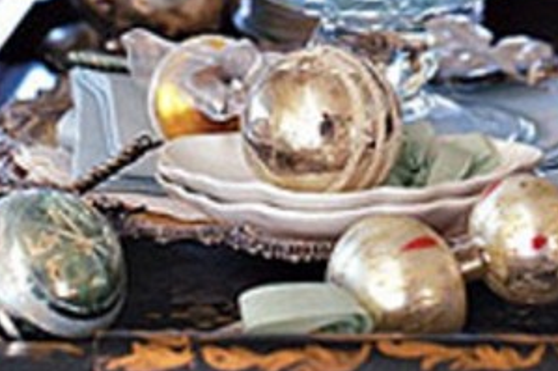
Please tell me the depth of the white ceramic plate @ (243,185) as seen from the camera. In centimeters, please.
about 137.6 centimeters
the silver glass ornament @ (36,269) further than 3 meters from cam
nope
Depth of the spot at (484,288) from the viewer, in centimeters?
about 133.2 centimeters
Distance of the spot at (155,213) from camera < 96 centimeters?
nope
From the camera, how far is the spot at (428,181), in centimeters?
about 139.1 centimeters
